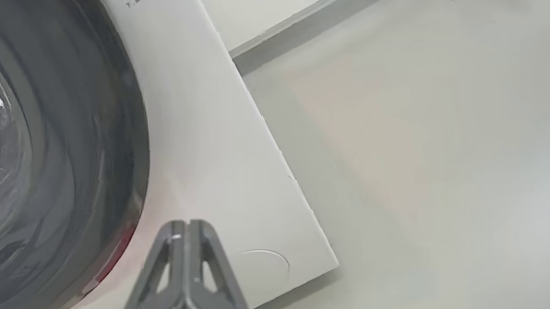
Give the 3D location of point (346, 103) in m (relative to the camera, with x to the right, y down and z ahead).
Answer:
(0.129, -0.091, 0.899)

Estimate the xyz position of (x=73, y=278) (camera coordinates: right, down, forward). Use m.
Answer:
(-0.200, 0.121, 0.419)

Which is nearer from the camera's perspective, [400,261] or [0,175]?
[0,175]

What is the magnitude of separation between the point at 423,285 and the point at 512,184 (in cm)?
17.9

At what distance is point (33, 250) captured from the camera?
406 mm

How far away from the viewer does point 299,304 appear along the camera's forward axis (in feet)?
1.987

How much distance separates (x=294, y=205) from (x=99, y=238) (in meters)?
0.215

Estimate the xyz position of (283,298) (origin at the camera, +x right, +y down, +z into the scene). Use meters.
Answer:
(0.013, 0.200, 0.622)

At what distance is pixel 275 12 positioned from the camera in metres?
1.025

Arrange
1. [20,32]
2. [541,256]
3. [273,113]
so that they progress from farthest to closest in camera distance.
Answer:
[273,113], [541,256], [20,32]

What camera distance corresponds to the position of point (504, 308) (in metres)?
0.505

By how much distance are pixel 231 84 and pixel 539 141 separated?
45.5cm

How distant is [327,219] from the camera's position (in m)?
0.703

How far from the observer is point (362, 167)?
754mm

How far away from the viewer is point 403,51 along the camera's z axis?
37.00 inches

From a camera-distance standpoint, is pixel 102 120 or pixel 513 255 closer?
pixel 102 120

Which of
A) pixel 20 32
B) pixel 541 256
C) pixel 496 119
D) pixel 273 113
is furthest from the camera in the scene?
pixel 273 113

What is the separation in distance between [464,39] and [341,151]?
0.303m

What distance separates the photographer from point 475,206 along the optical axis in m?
0.620

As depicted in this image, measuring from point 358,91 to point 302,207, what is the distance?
44.4 cm

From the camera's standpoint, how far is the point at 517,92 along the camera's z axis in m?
0.740

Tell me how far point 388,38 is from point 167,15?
71.1 centimetres

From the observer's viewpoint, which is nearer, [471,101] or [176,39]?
[176,39]
